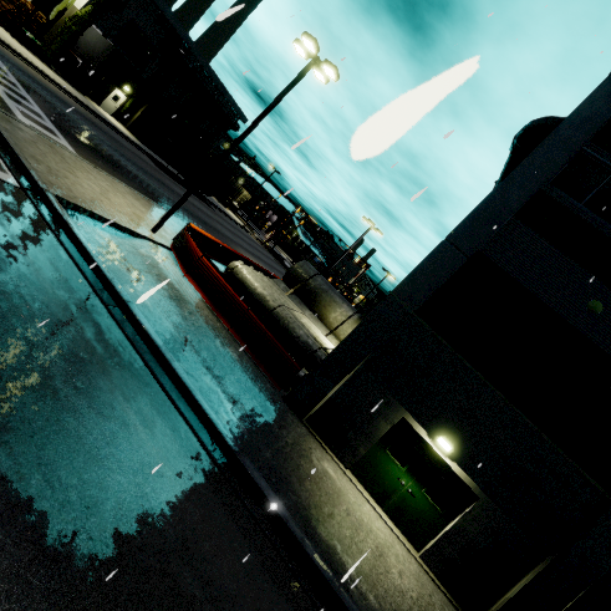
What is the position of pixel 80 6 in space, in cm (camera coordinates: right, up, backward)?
(-1728, 2293, -2875)

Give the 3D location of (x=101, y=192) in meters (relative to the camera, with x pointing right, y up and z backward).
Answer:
(-7.96, 4.45, -15.15)

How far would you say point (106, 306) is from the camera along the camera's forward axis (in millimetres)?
9230

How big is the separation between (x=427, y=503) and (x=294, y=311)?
8.93 meters

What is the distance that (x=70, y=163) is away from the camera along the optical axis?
584 inches

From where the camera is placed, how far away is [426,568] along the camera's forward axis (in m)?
12.0

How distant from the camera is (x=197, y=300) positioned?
577 inches

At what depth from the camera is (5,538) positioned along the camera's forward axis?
13.8ft

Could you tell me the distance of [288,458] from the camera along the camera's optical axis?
11098mm

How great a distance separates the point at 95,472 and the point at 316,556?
14.7ft

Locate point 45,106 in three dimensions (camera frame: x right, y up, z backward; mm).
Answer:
(-13783, 10577, -20218)

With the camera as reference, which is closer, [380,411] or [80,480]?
[80,480]

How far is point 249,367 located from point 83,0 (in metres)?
33.3

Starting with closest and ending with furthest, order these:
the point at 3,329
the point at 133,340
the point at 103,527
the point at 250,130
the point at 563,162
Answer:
the point at 103,527 → the point at 3,329 → the point at 133,340 → the point at 563,162 → the point at 250,130

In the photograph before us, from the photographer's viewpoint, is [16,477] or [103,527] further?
[103,527]

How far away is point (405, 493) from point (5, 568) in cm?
1099

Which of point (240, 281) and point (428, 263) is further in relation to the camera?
point (240, 281)

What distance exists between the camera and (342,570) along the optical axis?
921 cm

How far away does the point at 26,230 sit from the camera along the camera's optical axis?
29.8 ft

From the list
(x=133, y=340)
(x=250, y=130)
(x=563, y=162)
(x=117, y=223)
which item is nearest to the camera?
(x=133, y=340)

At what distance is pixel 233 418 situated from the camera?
1058cm

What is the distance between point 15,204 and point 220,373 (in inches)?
272

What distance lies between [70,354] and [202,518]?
11.8 ft
